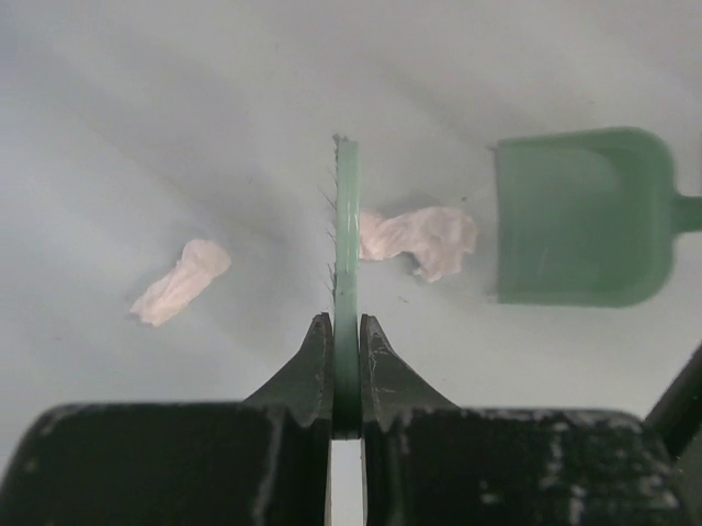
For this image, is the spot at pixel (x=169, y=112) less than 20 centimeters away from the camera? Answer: Nope
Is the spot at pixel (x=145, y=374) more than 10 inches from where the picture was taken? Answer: Yep
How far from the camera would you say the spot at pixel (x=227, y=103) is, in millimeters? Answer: 379 millimeters
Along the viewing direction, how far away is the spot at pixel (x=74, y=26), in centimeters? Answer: 37.9 centimeters
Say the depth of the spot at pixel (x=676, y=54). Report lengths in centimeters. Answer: 37.5 centimeters
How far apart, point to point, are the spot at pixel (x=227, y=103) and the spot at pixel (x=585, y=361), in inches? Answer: 15.3 inches
